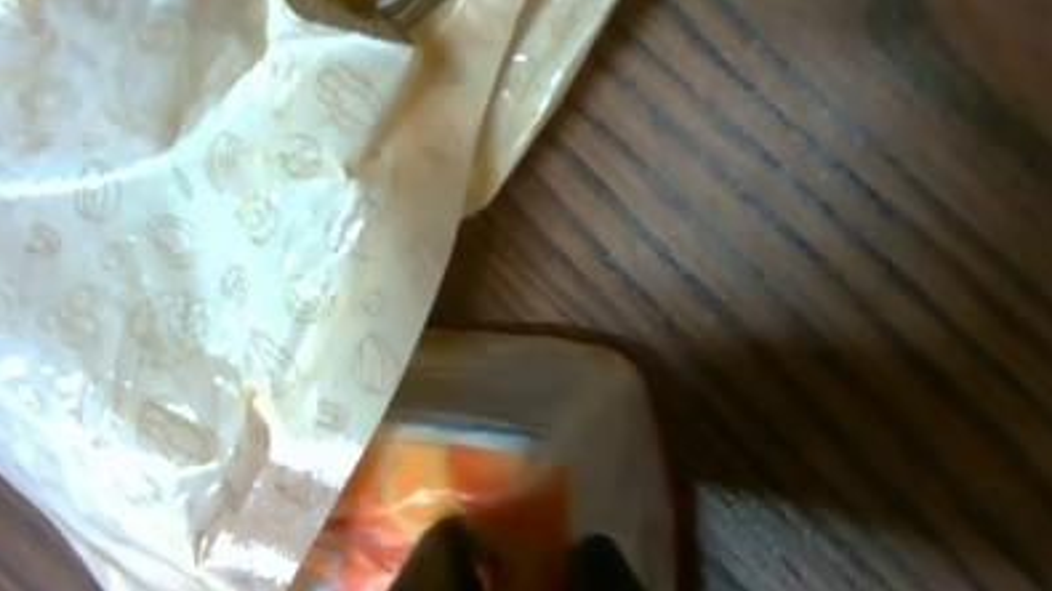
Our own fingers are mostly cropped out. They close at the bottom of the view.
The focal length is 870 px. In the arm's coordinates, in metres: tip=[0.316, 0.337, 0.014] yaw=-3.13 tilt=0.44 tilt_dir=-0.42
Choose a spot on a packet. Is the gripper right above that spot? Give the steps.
Packet: at (174, 27)
Where the gripper would land: (541, 576)
Offset right in the picture ≈ -0.028 m
Offset up in the picture ≈ 0.057 m
Picture right, in the arm's axes = (cos(yaw), sin(yaw)) = (cos(-3.13), sin(-3.13)) = (-1.000, -0.012)
Picture up, in the arm's axes = (-sin(yaw), cos(yaw)) = (0.012, -1.000)
Move = offset right × picture right + offset up × picture up = -0.028 × (-1.000, -0.012) + 0.057 × (0.012, -1.000) = (0.029, -0.057) m
Target = tip + move = (0.316, 0.337) + (0.029, -0.057) = (0.345, 0.280) m
Length of the move = √(0.029² + (-0.057)²) = 0.064 m
Lined up (within 0.02 m)? 0.064 ≥ 0.02, so no
